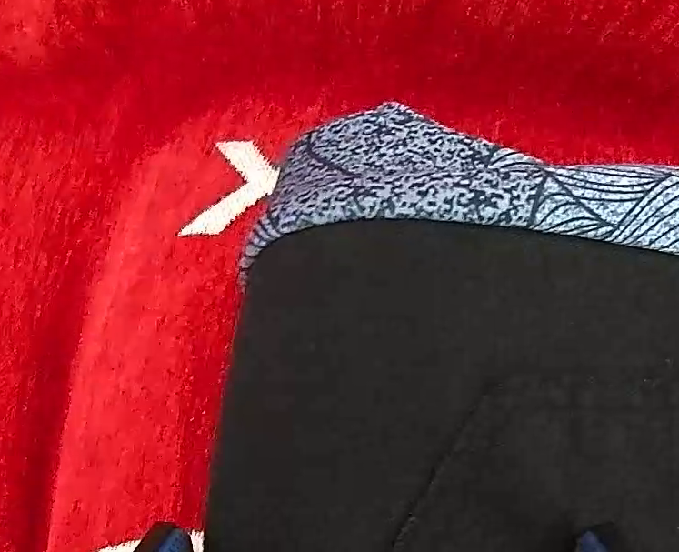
point (498,430) or point (530,70) nearer camera: Point (498,430).
depth offset point (20,223) relative to point (405,522): 13.2cm.
point (405,522) → point (353,125) length: 9.9cm.
point (353,125) range from camera: 14.6cm.
depth reading for point (665,509): 10.3cm.
